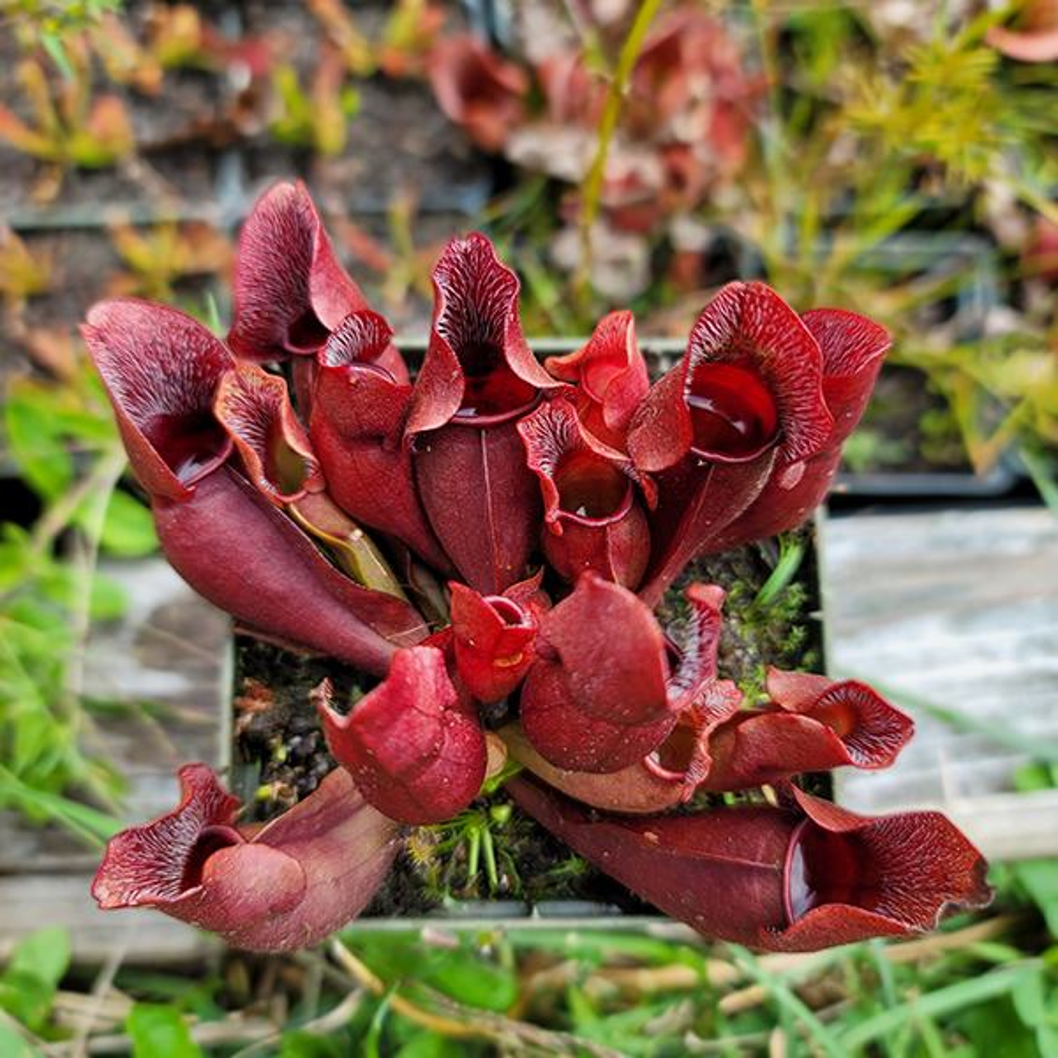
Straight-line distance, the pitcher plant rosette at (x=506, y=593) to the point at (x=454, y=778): 2.8 cm.
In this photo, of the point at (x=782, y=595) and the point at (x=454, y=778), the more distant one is the point at (x=782, y=595).
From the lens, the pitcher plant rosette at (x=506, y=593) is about 17.3 cm away.
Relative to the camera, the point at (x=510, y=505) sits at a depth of 18.8 cm.
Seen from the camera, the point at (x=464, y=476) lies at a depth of 18.6 cm.
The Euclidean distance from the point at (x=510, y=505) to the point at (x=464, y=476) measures 0.9 cm.
